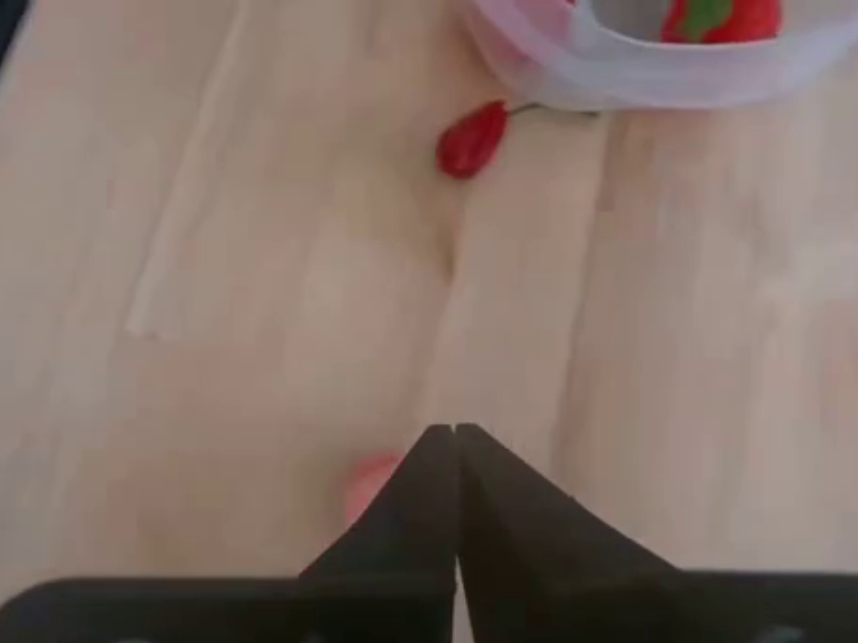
Give me the depth of the red pepper @ (473, 139). Depth: 19.9 cm.
From end to end, how long is the red pepper @ (473, 139)? It's 3.2 cm long.
For my lab report, what is the width of the red pepper @ (473, 139)? Around 1.7 cm, I'd say.
